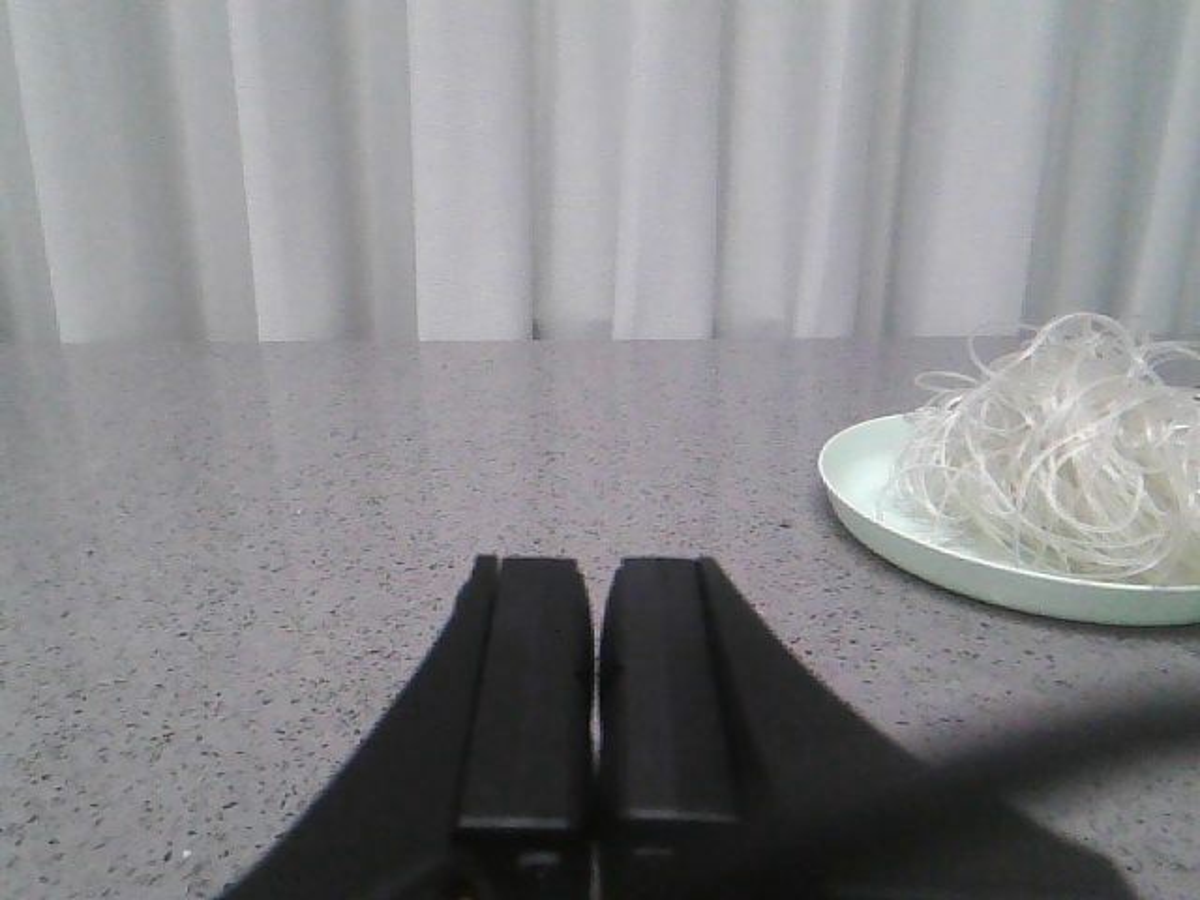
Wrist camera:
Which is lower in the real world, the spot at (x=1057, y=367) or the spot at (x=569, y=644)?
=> the spot at (x=1057, y=367)
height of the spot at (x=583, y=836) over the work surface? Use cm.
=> 11 cm
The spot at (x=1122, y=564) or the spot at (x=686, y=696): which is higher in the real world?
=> the spot at (x=686, y=696)
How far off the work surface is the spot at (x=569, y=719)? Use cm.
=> 11 cm
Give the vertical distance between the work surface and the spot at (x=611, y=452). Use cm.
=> 0 cm
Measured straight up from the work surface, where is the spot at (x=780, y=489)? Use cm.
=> 0 cm
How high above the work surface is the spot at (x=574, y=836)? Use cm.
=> 11 cm
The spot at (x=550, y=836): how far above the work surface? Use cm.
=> 11 cm
